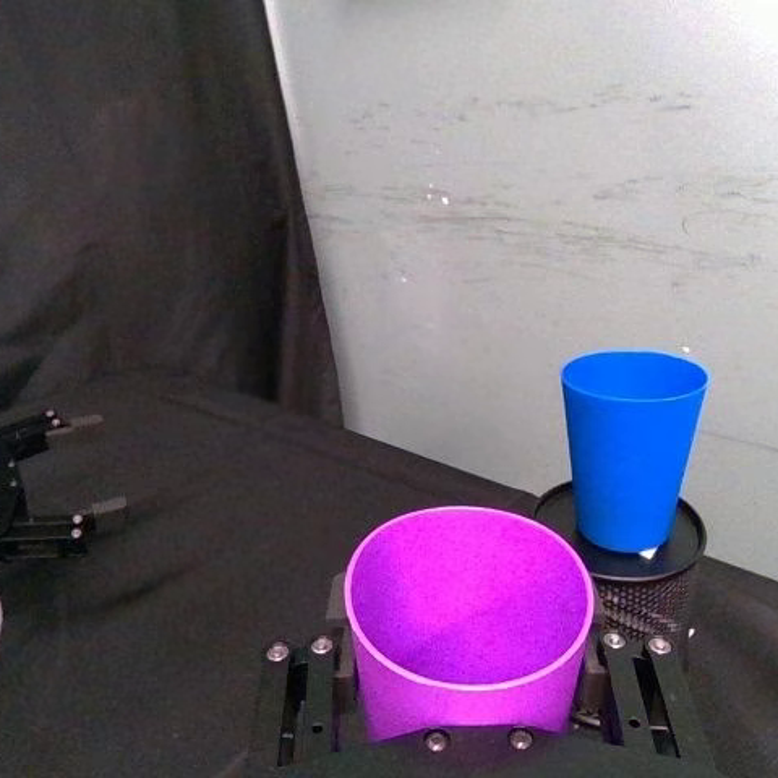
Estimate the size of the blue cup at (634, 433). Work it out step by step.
Actual size ≈ 9.6 cm
Edges: (634, 352), (634, 551)
Size in the image = 551 - 352 = 199 px
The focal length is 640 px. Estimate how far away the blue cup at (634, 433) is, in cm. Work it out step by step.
Depth = focal length * actual size / size in the image = 640 * 9.6 / 199 = 30.9 cm
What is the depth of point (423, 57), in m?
0.760
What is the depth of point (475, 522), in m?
0.164
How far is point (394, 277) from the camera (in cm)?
92.7
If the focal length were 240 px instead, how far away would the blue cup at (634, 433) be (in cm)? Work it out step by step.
Depth = focal length * actual size / size in the image = 240 * 9.6 / 199 = 11.6 cm
